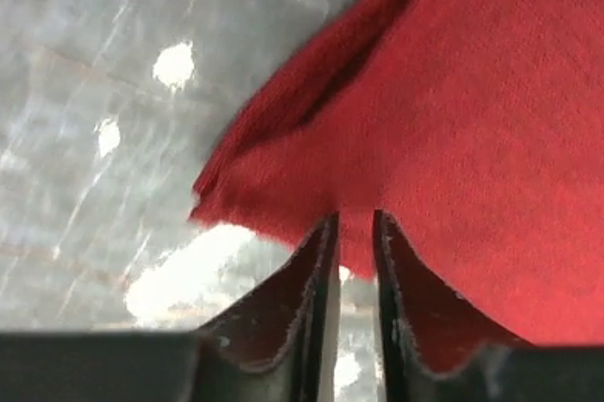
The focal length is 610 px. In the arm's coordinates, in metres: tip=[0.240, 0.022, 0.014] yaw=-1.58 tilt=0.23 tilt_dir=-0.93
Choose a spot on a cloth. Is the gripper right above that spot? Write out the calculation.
Cloth: pixel (587, 94)
Spot straight below the gripper: (348, 199)
Error right in the picture ≈ 0.058 m
Error up in the picture ≈ 0.028 m
Picture right, in the arm's axes = (cos(yaw), sin(yaw)) = (cos(-1.58), sin(-1.58)) = (-0.009, -1.000)
Picture up, in the arm's axes = (-sin(yaw), cos(yaw)) = (1.000, -0.009)
Move = error right × picture right + error up × picture up = 0.058 × (-0.009, -1.000) + 0.028 × (1.000, -0.009) = (0.027, -0.058) m
New position = tip + move = (0.240, 0.022) + (0.027, -0.058) = (0.267, -0.036) m
Distance to move = √(0.027² + (-0.058)²) = 0.064 m
Lined up (within 0.02 m)? 0.064 ≥ 0.02, so no
